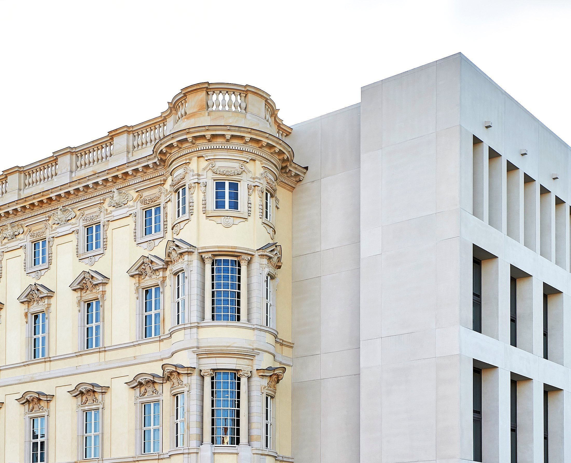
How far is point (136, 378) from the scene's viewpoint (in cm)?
3625

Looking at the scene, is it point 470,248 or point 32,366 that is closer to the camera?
point 470,248

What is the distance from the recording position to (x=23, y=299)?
41.4 m

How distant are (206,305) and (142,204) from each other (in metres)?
6.18

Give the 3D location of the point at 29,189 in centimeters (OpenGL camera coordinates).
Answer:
(-1178, 195, -4303)

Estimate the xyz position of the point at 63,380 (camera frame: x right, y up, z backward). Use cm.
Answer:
(-925, -620, -3894)

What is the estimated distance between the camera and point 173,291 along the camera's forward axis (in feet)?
118

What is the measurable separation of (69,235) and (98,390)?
7349mm

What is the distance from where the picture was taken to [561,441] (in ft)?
125

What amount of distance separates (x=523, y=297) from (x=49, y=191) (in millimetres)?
20796

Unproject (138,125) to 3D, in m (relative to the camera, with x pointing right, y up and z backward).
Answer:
(-6.19, 4.48, -39.44)

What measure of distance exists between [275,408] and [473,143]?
12.6m

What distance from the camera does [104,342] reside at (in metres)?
38.2

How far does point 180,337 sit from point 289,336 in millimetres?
5228

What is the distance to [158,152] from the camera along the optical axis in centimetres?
3706

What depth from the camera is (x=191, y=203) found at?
35.8m

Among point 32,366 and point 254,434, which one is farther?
point 32,366

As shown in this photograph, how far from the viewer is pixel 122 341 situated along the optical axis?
1483 inches

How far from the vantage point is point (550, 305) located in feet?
133

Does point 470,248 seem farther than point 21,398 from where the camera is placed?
No

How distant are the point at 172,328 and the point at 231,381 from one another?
3.08m
